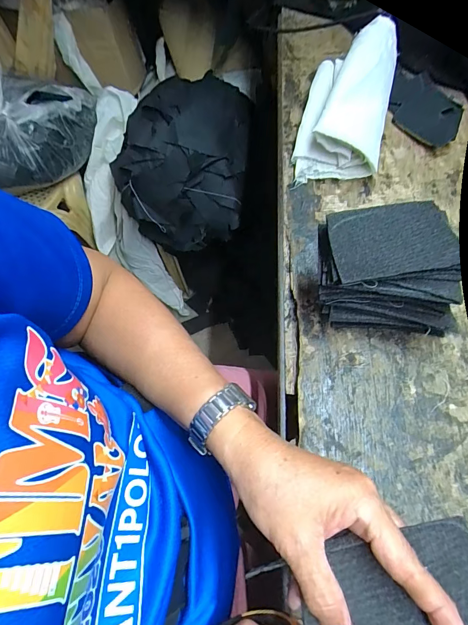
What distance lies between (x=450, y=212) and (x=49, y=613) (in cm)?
50.3

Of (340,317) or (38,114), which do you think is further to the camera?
(38,114)

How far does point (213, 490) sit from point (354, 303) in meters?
0.21

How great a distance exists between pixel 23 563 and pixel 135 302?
0.19 m

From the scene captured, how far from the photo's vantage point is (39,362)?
174 millimetres

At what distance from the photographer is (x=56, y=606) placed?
5.77 inches

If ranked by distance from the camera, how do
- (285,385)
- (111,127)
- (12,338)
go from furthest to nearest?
(111,127) > (285,385) > (12,338)

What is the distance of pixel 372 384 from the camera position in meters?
0.36

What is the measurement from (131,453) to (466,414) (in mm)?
314

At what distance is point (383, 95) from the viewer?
1.436 feet

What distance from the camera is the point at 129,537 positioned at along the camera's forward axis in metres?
0.21

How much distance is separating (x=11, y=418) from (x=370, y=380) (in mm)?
317

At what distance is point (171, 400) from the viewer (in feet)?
0.87

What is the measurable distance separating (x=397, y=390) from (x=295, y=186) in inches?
10.84

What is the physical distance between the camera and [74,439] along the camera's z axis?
0.17m

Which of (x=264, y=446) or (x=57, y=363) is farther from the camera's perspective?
(x=264, y=446)

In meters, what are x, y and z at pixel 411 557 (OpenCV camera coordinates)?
(0.098, 0.135, 0.194)

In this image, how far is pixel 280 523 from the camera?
0.20 m

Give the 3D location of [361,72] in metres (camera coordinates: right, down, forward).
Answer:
(0.151, -0.283, 0.413)

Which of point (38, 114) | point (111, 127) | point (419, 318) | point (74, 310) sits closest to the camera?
point (74, 310)

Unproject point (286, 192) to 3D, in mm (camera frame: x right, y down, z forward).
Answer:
(68, -155, 452)

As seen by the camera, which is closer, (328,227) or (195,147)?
(328,227)

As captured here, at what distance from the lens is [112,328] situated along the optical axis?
0.29 m
